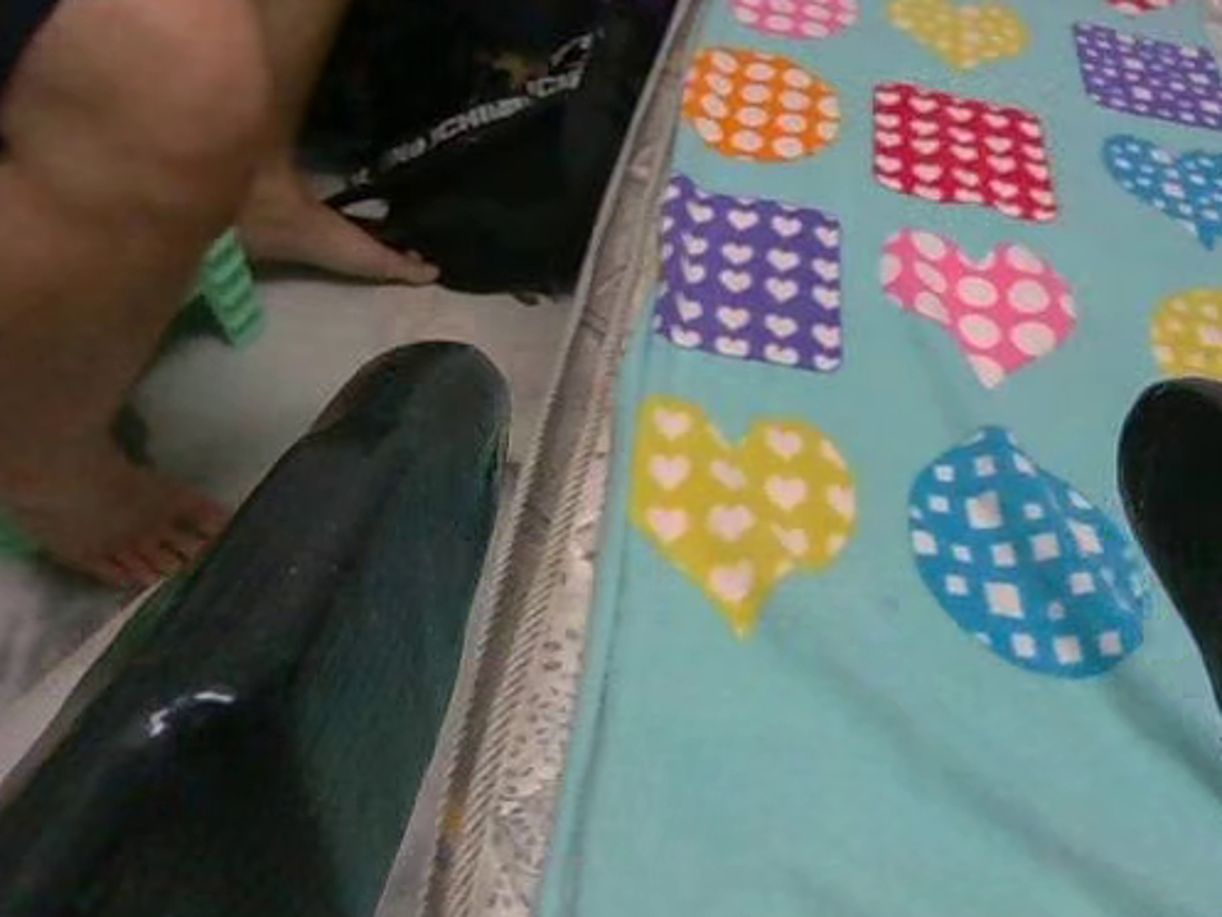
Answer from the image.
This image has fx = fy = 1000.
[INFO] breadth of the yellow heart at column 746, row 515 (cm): 12.5
